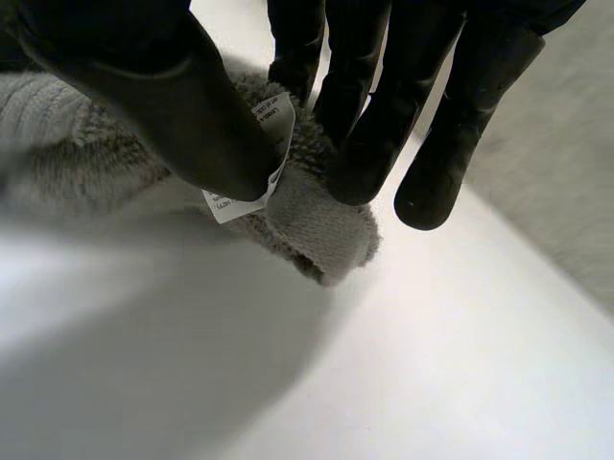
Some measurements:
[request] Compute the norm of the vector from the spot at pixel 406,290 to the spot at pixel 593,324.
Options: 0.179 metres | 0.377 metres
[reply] 0.377 metres
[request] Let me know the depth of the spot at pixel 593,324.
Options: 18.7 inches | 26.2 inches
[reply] 18.7 inches
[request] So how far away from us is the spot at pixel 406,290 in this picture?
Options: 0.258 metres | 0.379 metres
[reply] 0.258 metres
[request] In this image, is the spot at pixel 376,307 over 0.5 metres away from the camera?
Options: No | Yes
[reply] No
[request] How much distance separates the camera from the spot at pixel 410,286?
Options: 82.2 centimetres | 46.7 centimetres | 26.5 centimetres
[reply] 26.5 centimetres
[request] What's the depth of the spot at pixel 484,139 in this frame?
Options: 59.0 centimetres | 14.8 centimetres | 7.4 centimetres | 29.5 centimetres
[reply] 59.0 centimetres
